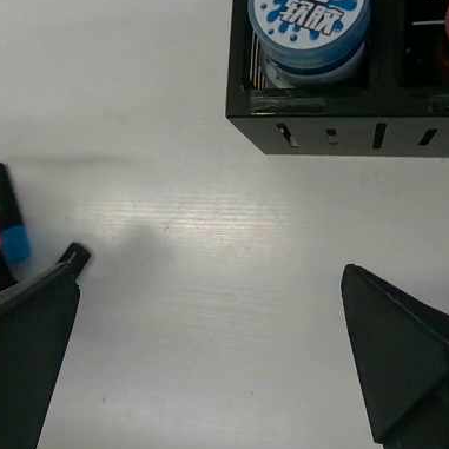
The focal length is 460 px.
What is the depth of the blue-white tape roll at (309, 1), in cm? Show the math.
True span ≈ 6.3 cm
Edge pixels: (249, 19), (370, 5)
Apparent span = √((370 − 249)² + (19 − 5)²) = 122 px
Distance from the camera = focal length × true span ÷ apparent span = 460 × 6.3 ÷ 122 = 23.8 cm
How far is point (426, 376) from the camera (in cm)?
8.7
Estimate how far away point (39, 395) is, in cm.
12.0
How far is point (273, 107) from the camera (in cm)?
27.8
